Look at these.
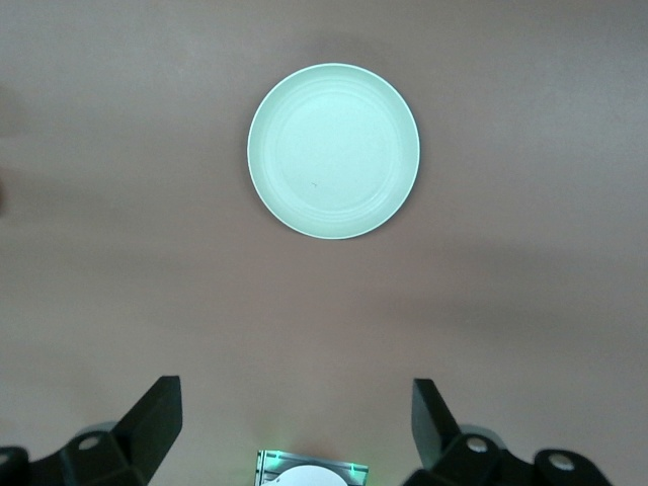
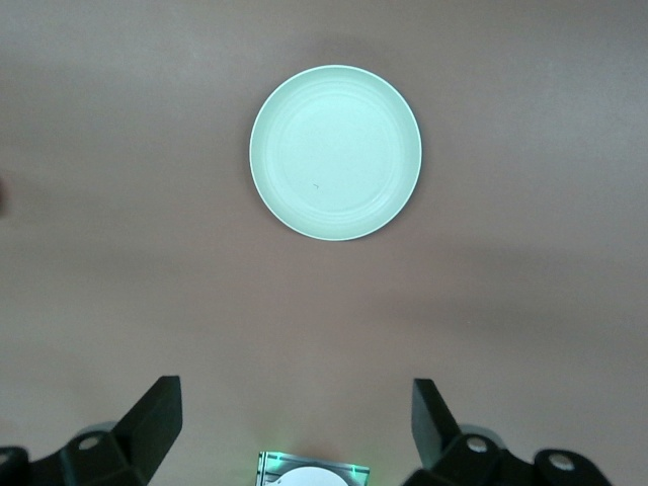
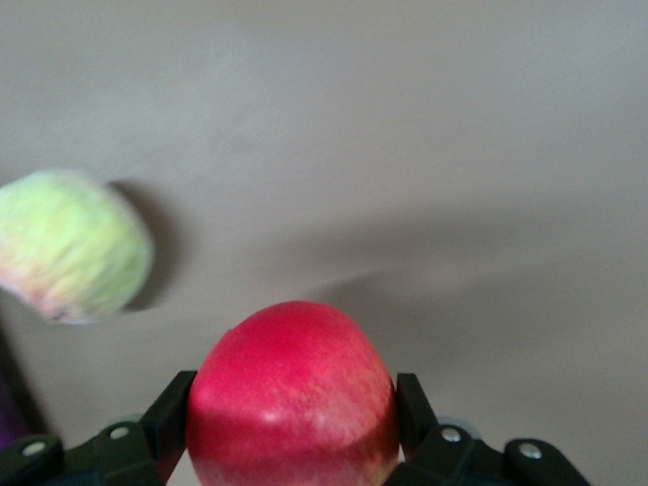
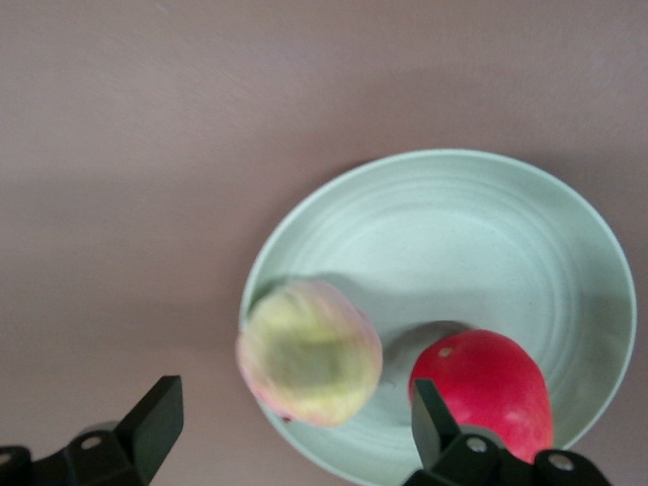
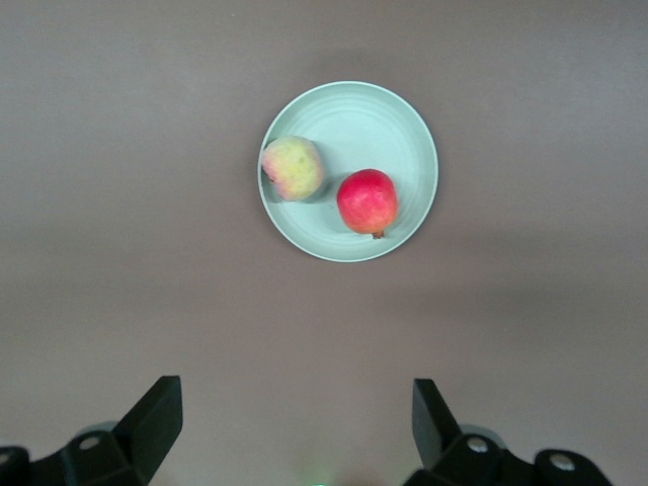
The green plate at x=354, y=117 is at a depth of 49.6 centimeters.
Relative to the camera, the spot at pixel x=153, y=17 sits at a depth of 47.9 centimeters.
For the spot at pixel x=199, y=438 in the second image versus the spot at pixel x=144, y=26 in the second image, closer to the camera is the spot at pixel x=144, y=26 in the second image.
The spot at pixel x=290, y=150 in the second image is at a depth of 53.4 centimeters.
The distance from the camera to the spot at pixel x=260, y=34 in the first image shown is 50.0 centimeters.
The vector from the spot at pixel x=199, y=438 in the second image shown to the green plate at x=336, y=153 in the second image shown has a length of 54.1 centimeters.
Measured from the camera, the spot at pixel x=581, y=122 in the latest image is 48.8 centimeters away.
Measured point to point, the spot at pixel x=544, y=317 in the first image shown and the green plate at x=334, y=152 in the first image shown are 39.7 centimeters apart.
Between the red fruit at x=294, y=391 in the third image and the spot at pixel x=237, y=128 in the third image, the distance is 17.0 centimeters.
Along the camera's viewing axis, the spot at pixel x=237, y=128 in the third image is 23.4 centimeters out.
